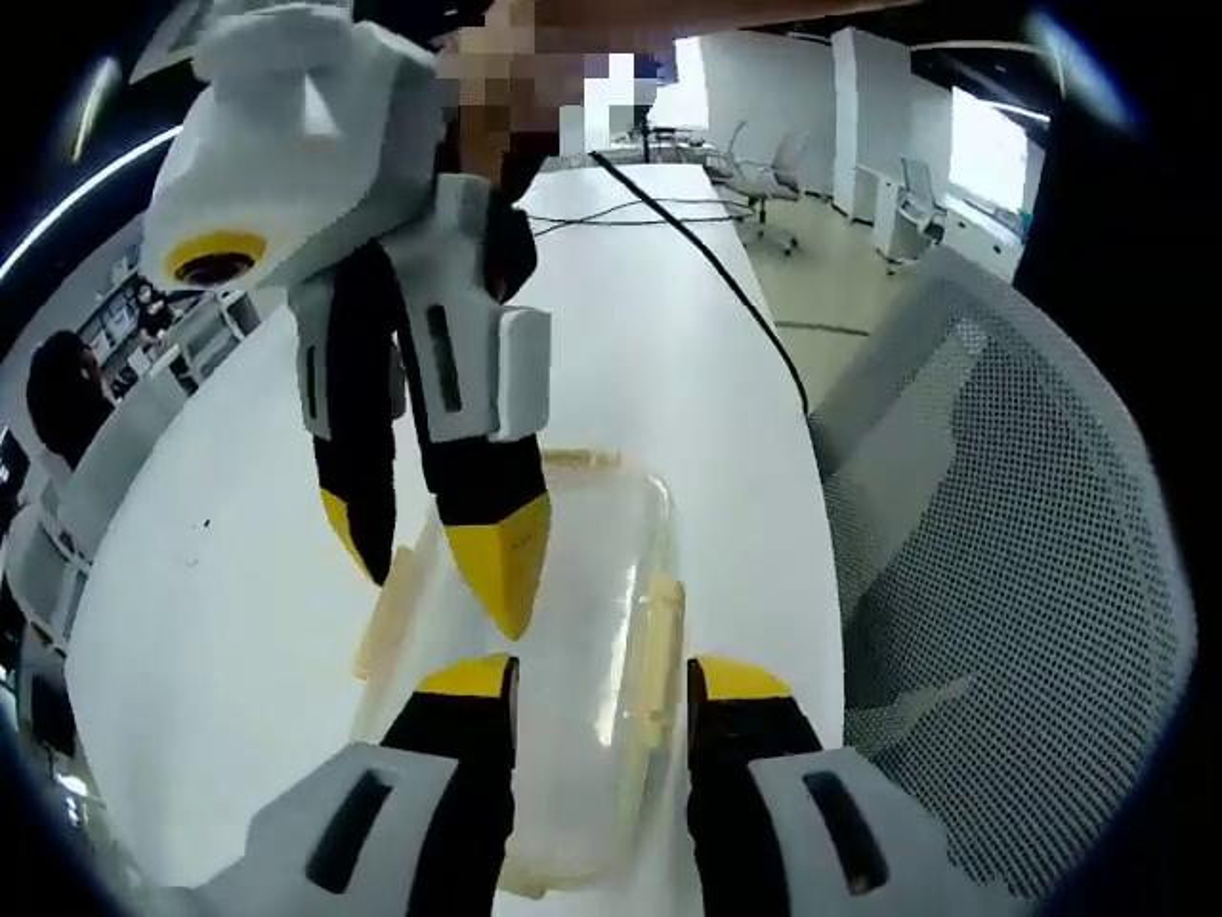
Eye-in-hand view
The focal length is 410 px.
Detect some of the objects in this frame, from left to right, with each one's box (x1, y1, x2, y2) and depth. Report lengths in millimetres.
1. clear plastic container: [353, 451, 684, 896], 195 mm
2. white office chair: [703, 120, 747, 185], 2451 mm
3. white office chair: [724, 132, 811, 256], 2273 mm
4. white cabinet: [848, 166, 880, 222], 2714 mm
5. white cabinet: [873, 176, 928, 262], 2350 mm

